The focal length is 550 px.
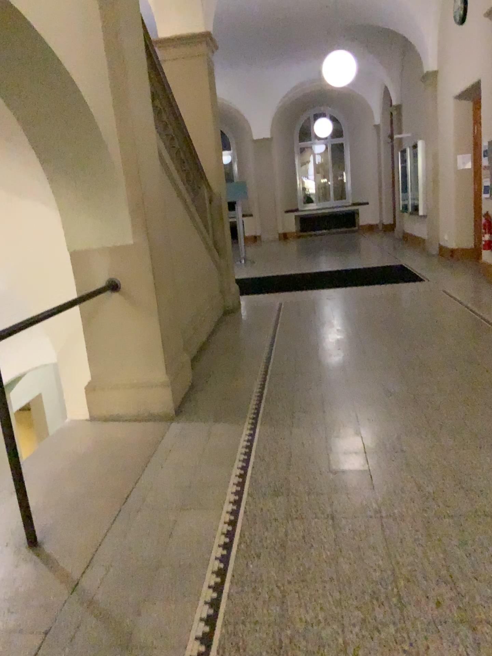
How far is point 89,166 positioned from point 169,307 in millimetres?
1134

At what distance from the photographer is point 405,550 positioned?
209cm

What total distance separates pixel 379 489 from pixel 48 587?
4.80 feet

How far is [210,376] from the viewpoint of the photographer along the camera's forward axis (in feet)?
14.3

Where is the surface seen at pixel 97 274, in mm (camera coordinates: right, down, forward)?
(-970, -306, 3584)

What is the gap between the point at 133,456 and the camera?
10.2 feet

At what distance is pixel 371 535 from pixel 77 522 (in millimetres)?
1304

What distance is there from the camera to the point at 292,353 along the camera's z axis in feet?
15.5

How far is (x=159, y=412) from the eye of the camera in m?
3.69

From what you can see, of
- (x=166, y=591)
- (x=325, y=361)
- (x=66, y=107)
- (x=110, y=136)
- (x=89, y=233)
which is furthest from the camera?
(x=325, y=361)

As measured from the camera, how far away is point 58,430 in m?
3.64

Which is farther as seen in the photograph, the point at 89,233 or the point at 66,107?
the point at 89,233

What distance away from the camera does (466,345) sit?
460 cm

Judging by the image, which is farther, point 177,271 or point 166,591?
point 177,271

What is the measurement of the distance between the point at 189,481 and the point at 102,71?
90.7 inches

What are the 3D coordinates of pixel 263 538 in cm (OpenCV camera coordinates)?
(8, 90, 226)

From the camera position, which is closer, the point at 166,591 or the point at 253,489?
the point at 166,591

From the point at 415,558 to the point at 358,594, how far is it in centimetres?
30

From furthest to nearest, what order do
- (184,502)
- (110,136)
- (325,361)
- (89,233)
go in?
(325,361) > (89,233) > (110,136) > (184,502)

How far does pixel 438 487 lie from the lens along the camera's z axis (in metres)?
2.51

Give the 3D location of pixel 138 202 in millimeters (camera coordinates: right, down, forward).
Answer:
(-672, -747, 3439)

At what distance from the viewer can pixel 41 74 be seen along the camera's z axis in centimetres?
275

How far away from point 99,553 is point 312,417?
1.58m
